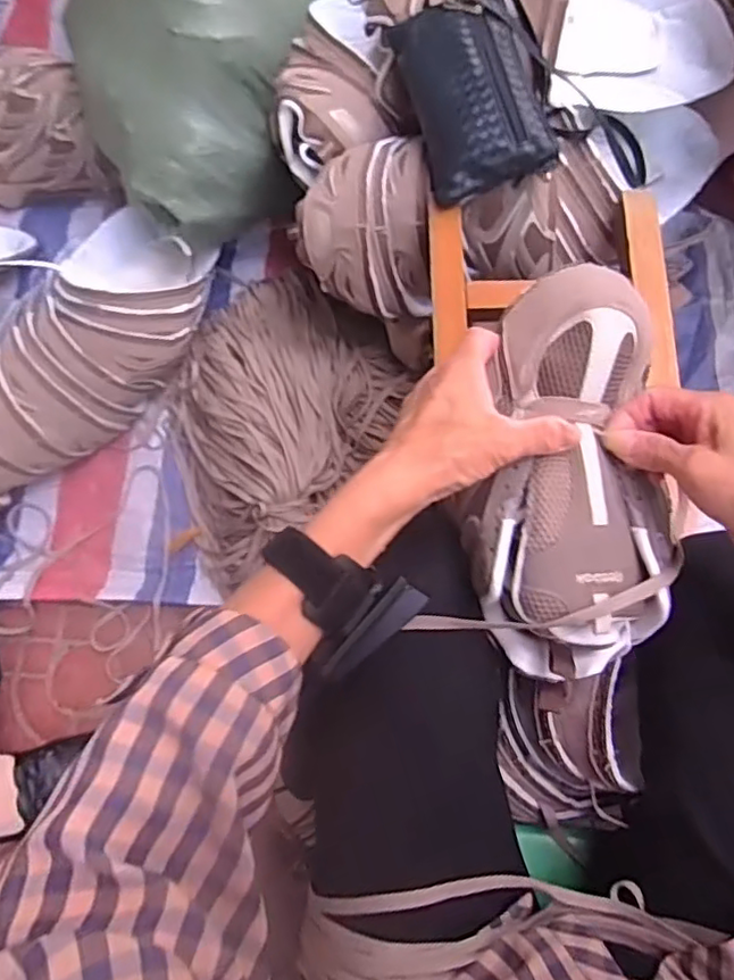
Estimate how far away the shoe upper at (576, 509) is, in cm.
41.7
